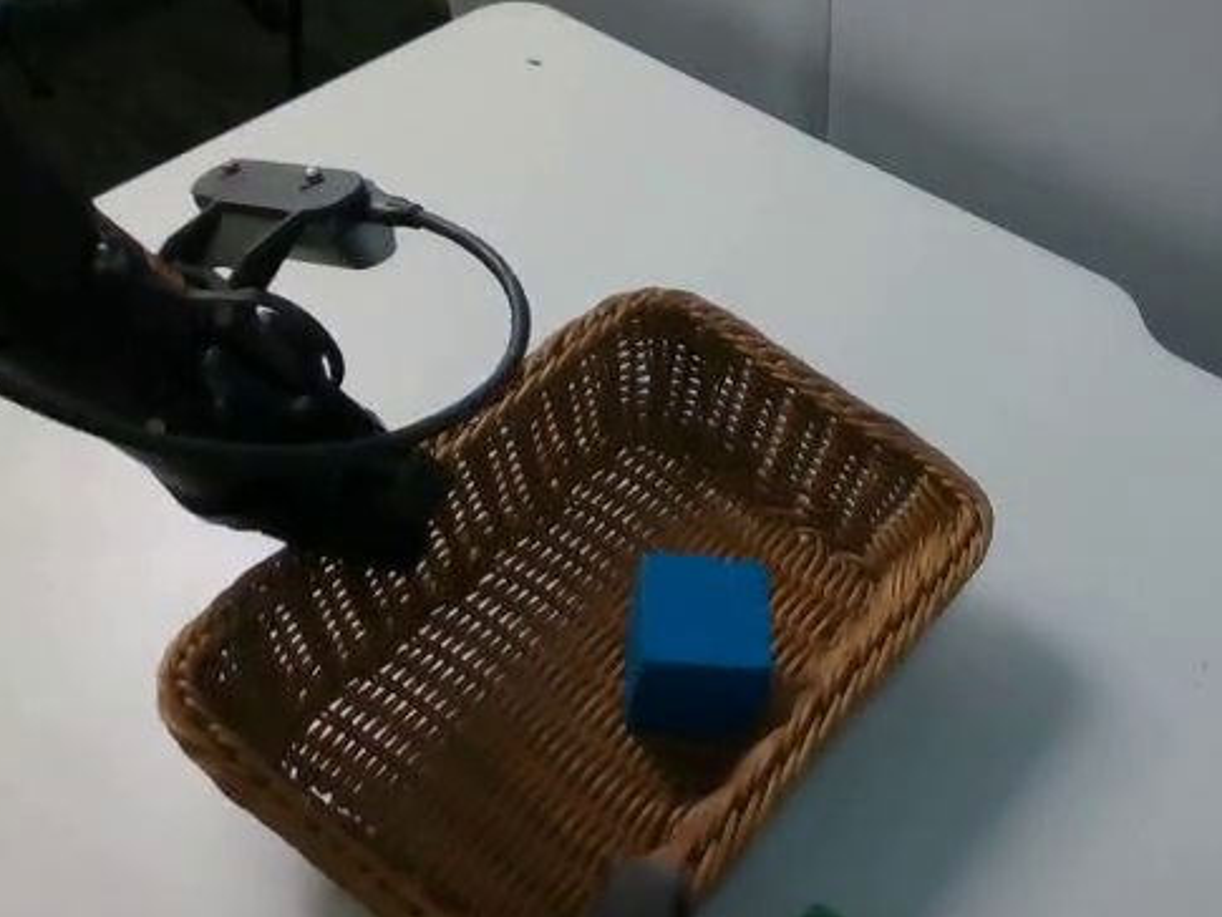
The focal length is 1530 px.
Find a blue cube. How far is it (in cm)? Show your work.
Location: (701, 610)
Endpoints: (695, 737), (705, 558)
Apparent size = sqrt((705 - 695)^2 + (737 - 558)^2) = 179 px
Real size ≈ 7.1 cm
Depth = focal length * real size / apparent size = 1530 * 7.1 / 179 = 60.7 cm
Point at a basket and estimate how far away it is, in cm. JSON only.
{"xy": [422, 729], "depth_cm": 62.7}
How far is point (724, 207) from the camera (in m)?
0.884
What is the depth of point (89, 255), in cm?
43.1
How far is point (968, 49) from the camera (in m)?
0.875
